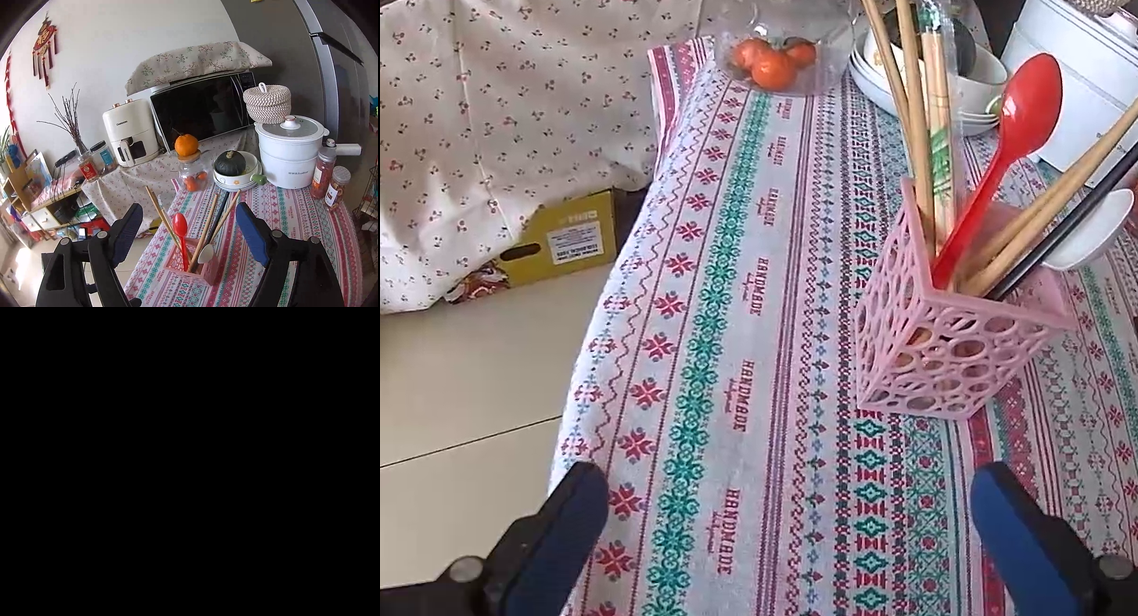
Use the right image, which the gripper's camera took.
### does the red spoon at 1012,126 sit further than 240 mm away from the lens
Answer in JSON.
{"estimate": false}

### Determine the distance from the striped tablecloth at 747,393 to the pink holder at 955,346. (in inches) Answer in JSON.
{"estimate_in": 4.1}

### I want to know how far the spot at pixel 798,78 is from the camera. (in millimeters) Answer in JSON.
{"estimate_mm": 445}

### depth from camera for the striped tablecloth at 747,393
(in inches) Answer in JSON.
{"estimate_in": 9.5}

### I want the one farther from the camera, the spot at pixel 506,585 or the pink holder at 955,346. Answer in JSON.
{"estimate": "pink holder at 955,346"}

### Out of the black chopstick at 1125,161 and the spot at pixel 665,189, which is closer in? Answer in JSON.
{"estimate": "black chopstick at 1125,161"}

